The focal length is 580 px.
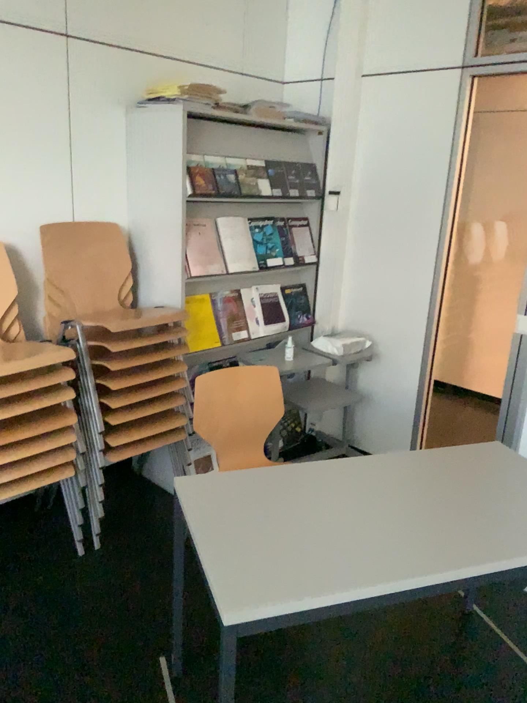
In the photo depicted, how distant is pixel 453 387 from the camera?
4.76 meters

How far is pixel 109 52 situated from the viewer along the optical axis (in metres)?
2.64

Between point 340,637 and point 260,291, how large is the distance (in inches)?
68.4

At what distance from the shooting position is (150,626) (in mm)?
2166

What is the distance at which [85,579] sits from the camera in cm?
238

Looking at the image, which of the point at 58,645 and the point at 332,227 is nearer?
the point at 58,645

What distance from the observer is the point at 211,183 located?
2.74 metres

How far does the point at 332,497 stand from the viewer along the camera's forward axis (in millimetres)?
1705

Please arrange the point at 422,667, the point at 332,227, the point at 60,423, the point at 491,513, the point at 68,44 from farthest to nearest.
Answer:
the point at 332,227
the point at 68,44
the point at 60,423
the point at 422,667
the point at 491,513

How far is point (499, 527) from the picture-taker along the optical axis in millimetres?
1577

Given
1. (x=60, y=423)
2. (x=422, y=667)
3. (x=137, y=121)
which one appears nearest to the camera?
(x=422, y=667)

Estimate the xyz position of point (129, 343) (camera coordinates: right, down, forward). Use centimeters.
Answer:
(-55, 0, 242)

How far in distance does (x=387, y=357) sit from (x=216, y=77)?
1772 mm

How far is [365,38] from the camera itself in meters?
3.04

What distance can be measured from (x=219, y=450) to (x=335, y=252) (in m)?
1.45

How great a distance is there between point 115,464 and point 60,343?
1.02m

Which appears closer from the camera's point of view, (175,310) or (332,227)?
(175,310)

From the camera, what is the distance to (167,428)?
2635mm

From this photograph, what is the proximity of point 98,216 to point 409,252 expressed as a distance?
5.20 feet

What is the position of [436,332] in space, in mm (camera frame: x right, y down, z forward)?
(915, -60, 3070)

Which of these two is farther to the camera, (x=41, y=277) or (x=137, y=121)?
(x=137, y=121)

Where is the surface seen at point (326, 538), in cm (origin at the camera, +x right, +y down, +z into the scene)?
(17, 50, 150)

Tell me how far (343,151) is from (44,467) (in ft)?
7.34
